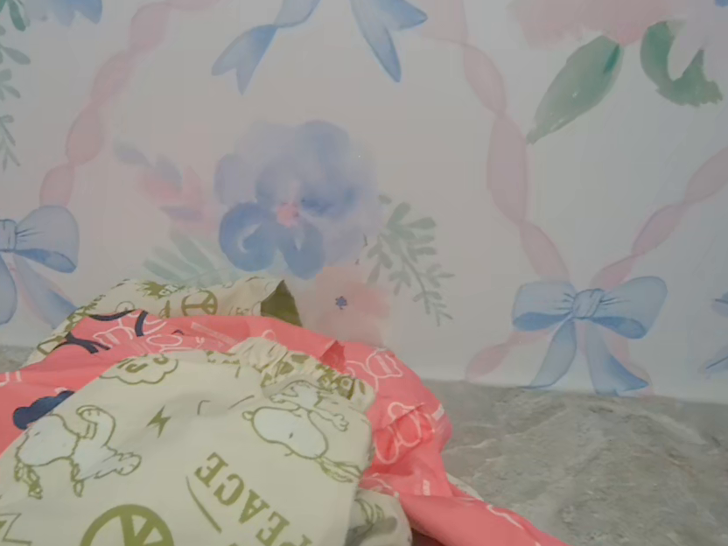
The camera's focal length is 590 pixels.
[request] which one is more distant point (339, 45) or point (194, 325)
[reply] Point (339, 45).
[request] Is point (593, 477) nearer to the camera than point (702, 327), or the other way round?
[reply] Point (593, 477).
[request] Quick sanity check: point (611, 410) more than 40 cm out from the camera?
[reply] Yes.
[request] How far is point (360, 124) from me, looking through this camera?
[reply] Roughly 53.8 cm.
